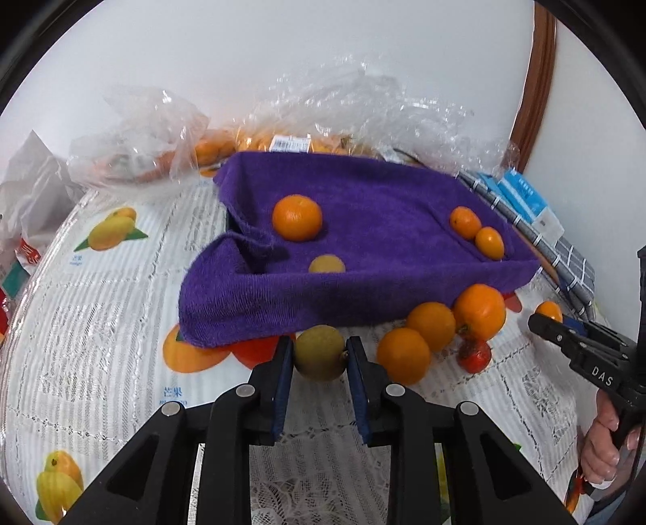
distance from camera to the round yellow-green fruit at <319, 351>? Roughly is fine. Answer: About 11 cm
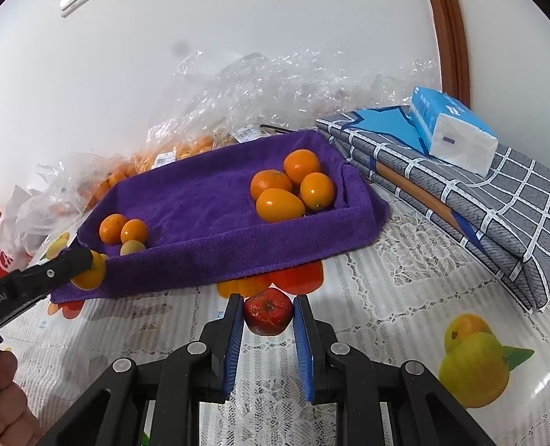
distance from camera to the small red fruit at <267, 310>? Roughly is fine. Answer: About 11 cm
